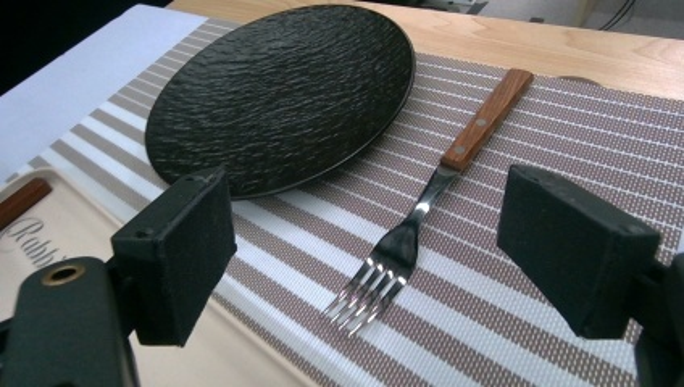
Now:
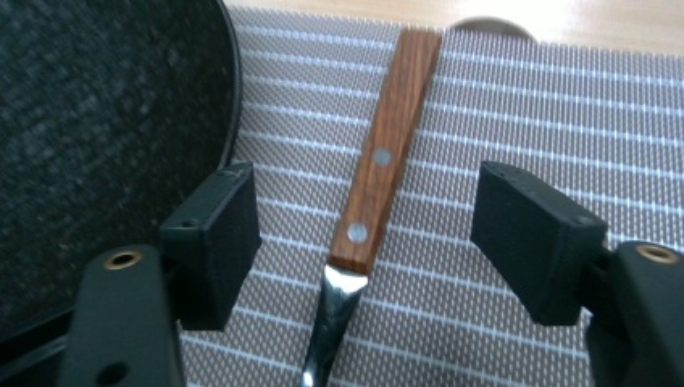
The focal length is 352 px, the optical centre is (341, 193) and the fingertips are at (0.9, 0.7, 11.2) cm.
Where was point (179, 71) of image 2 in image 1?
[379, 72]
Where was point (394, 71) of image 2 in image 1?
[498, 87]
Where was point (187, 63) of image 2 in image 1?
[385, 69]
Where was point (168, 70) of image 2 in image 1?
[373, 72]
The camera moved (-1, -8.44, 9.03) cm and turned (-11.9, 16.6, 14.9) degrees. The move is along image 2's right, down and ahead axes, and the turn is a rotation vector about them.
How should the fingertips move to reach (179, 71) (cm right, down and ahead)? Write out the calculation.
Match in image 1: (379, 72)
Lens distortion: small
With the camera's turn undone = (379, 72) rotated by (11.9, -16.6, -14.9) degrees = (228, -14)
Parallax in y = -14 - 71 = -85 px
Pixels from centre = -14 - 193 = -207 px
Depth = (focal length * move down - pixels from centre * move ahead) / parallax = (352 * (-8.44) - (-207) * 9.03) / (-85) = (-2970.88 - (-1869.21)) / (-85) = -1101.67 / (-85) = 13.0 cm
Right of the camera = (x - centre x) * depth / focal length = (179 - 341) * 13.0 / 352 = -6.0 cm
Down from the camera = (y - centre y) * depth / focal length = (71 - 193) * 13.0 / 352 = -4.5 cm
From the fingertips = (right, down, depth) - fingertips = (-6.0, -4.5, 13.0) - (0.9, 0.7, 11.2) = (-6.9, -5.2, 1.8) cm
Between the fingers? no
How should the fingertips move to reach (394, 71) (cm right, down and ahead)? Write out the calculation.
Match in image 1: (498, 87)
Lens distortion: small
With the camera's turn undone = (498, 87) rotated by (11.9, -16.6, -14.9) degrees = (355, -13)
Parallax in y = -13 - 71 = -84 px
Pixels from centre = -13 - 193 = -206 px
Depth = (focal length * move down - pixels from centre * move ahead) / parallax = (352 * (-8.44) - (-206) * 9.03) / (-84) = (-2970.88 - (-1860.18)) / (-84) = -1110.7 / (-84) = 13.2 cm
Right of the camera = (x - centre x) * depth / focal length = (394 - 341) * 13.2 / 352 = 2.0 cm
Down from the camera = (y - centre y) * depth / focal length = (71 - 193) * 13.2 / 352 = -4.6 cm
From the fingertips = (right, down, depth) - fingertips = (2.0, -4.6, 13.2) - (0.9, 0.7, 11.2) = (1.1, -5.3, 2.0) cm
Between the fingers? no
